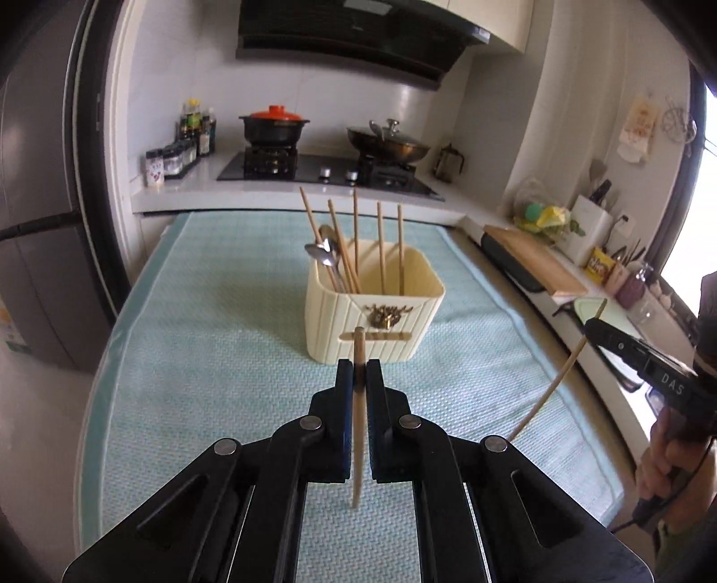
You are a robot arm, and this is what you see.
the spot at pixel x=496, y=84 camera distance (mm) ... 827
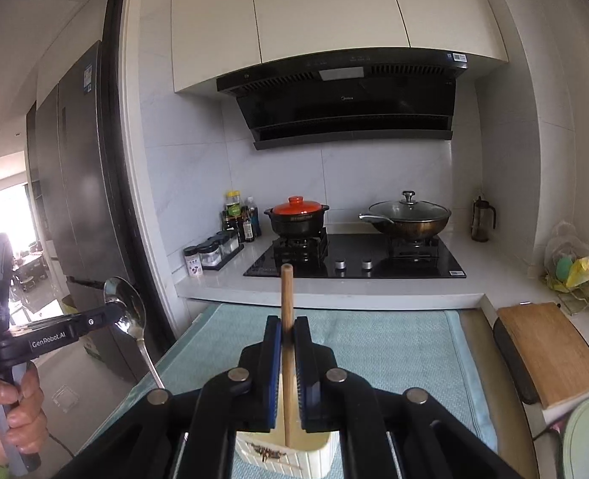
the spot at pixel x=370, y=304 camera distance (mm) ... 703
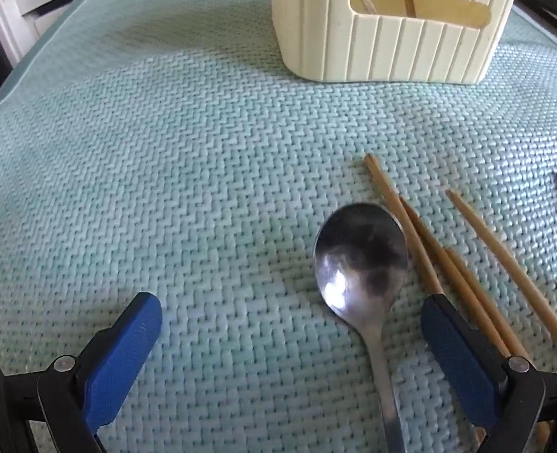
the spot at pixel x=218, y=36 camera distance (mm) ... 227
